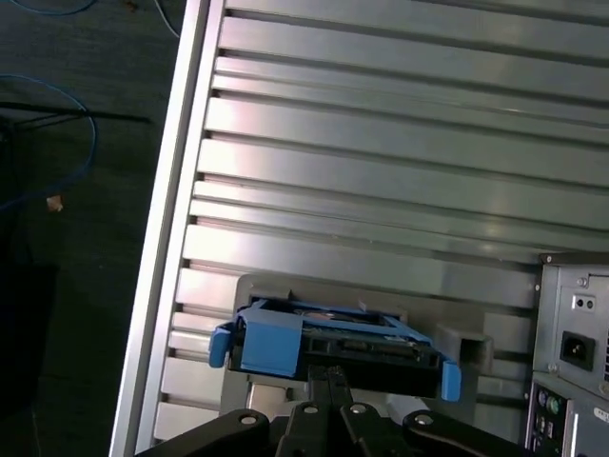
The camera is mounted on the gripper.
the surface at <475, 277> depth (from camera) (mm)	332
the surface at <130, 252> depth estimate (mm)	1148
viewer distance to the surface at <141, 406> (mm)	330
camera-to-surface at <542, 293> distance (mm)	322
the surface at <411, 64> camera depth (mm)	344
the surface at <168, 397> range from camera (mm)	330
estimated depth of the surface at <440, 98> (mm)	343
